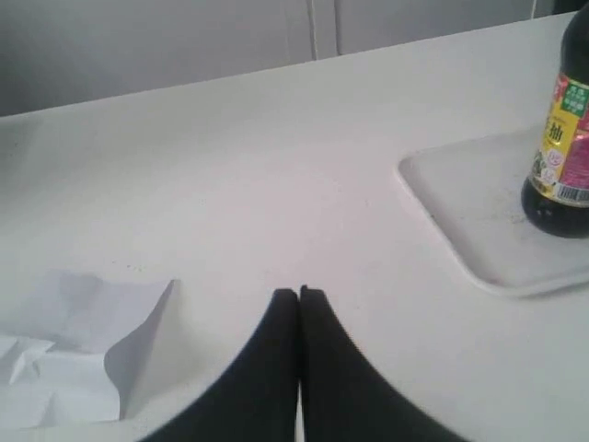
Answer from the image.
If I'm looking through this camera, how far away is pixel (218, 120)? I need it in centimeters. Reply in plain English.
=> Around 59.6 cm.
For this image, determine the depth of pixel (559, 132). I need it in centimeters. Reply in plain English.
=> It's about 31.9 cm away.
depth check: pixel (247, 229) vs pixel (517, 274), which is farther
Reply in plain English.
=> Pixel (247, 229), by depth.
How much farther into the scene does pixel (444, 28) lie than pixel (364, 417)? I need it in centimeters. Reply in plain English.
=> That's about 107.0 cm.
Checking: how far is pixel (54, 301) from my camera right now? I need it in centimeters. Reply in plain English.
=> Roughly 35.5 cm from the viewpoint.
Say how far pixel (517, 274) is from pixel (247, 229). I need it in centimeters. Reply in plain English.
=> Around 22.4 cm.
